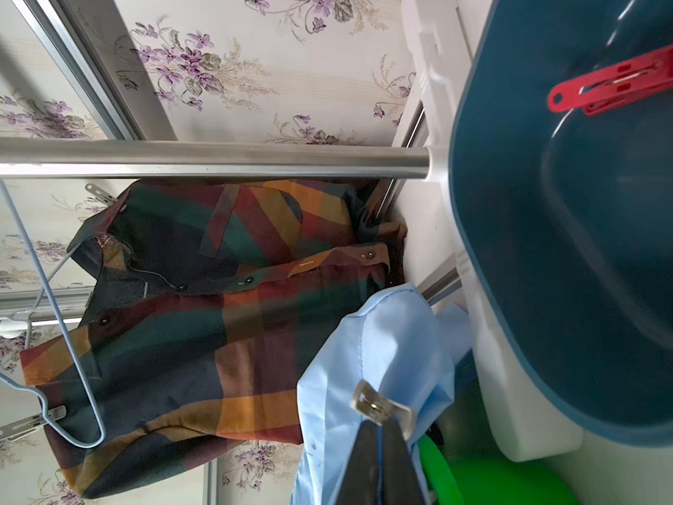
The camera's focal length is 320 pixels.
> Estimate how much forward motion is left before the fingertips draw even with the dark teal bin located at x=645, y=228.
That'd be 7.7 cm.
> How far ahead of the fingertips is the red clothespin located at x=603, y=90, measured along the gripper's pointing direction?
9.9 cm forward.
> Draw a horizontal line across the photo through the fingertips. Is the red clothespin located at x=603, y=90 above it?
Yes.
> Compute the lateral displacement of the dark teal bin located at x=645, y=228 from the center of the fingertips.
It comes to 12.4 cm to the right.
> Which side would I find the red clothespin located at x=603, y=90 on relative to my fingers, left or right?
Hmm, right.
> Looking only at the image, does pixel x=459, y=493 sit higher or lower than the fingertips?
In the image, pixel x=459, y=493 appears lower than the fingertips.
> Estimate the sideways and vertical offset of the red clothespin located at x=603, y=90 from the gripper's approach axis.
The gripper should go 10.1 cm to the right and 8.4 cm up.
